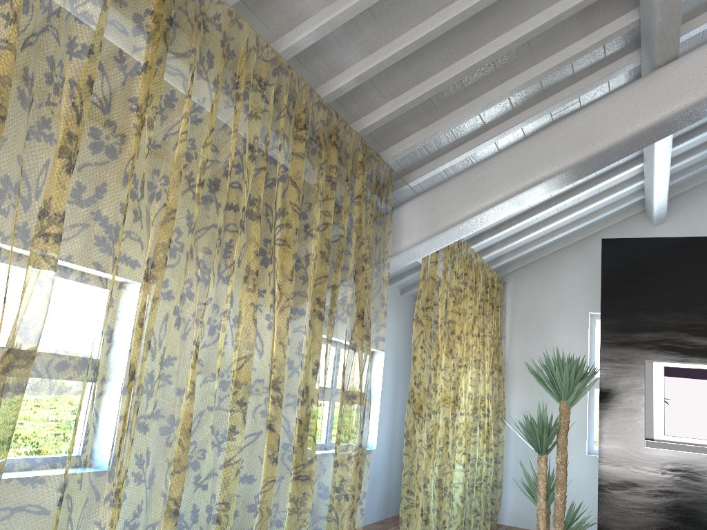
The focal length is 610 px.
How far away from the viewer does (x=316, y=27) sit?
2733mm

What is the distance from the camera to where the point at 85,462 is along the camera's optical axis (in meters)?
5.09

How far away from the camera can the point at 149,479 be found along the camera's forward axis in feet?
21.3

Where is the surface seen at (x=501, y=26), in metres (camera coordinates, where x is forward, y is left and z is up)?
(3.22, -0.78, 1.25)

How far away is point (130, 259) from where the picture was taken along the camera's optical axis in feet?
22.7

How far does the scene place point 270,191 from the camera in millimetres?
7956

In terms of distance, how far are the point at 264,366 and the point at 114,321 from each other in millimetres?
1782

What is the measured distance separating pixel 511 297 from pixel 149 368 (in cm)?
410

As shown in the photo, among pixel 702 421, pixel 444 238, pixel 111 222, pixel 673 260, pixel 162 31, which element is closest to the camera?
pixel 444 238

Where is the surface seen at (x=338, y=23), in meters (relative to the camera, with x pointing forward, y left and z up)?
(2.75, 0.07, 1.08)

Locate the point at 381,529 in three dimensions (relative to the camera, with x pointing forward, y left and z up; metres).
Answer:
(5.53, -0.25, -2.39)

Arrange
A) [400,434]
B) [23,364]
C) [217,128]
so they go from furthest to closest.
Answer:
[23,364] → [217,128] → [400,434]

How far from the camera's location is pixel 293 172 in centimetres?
1156

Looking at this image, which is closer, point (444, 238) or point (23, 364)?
point (444, 238)

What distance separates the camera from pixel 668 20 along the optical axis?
3188 millimetres

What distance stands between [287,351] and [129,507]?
2403mm

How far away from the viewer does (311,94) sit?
778 cm

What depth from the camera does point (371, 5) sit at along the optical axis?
2714 mm

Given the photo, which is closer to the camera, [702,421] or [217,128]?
[702,421]

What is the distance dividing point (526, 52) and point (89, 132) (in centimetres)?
543

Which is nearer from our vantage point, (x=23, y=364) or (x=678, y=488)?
(x=678, y=488)

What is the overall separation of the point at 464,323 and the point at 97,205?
35.7 ft

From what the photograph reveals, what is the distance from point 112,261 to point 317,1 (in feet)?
13.3
